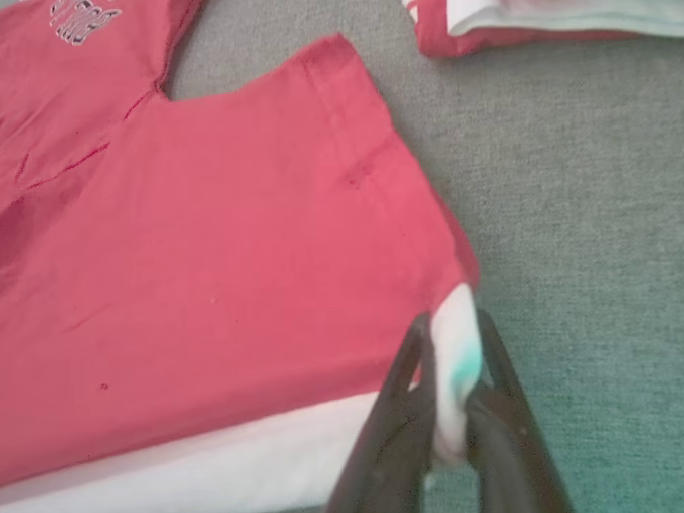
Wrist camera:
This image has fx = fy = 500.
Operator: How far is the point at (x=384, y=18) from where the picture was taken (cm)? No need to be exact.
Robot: Approx. 19 centimeters
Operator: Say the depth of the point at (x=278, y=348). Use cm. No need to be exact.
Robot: Approx. 15 centimeters
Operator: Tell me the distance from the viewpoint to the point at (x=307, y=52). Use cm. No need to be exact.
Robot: Approx. 19 centimeters
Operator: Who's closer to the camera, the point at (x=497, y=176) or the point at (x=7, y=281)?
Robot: The point at (x=497, y=176)
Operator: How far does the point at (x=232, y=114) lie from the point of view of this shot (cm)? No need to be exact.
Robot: Approx. 20 centimeters
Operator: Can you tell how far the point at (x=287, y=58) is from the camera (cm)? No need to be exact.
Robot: Approx. 21 centimeters
